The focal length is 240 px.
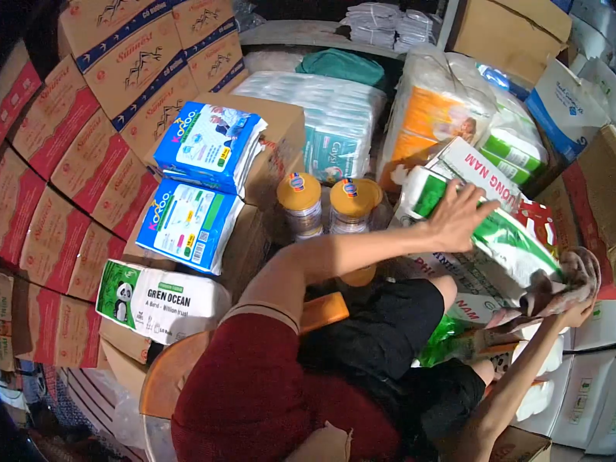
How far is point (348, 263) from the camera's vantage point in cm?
32.1

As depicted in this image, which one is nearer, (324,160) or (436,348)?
(436,348)

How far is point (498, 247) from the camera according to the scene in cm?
29.7

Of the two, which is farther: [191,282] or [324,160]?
[324,160]

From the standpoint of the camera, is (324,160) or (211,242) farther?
(324,160)

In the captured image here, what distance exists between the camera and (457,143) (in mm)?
590

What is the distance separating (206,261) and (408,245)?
0.382m

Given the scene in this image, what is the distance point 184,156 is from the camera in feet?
1.469

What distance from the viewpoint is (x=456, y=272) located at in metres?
0.549

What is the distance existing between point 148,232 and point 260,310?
0.397 metres

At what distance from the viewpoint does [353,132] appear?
92.2 cm

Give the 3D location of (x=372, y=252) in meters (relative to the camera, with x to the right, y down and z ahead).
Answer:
(0.089, 0.031, 0.322)

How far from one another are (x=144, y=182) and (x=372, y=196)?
90.1 centimetres

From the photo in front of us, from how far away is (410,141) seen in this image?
2.501 ft

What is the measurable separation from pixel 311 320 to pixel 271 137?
577 millimetres

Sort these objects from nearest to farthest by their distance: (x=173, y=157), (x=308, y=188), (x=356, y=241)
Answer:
(x=356, y=241) → (x=173, y=157) → (x=308, y=188)

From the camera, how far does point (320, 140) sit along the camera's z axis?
0.942 meters

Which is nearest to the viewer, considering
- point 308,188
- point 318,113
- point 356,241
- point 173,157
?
point 356,241

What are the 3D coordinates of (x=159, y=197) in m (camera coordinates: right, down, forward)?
(-0.352, -0.078, 0.474)

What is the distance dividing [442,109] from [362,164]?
1.635 feet

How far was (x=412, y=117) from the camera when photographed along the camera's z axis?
66.5 cm

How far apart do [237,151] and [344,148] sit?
0.567m

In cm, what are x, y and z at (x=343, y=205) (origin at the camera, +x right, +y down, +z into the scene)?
(10.1, -7.3, 67.0)
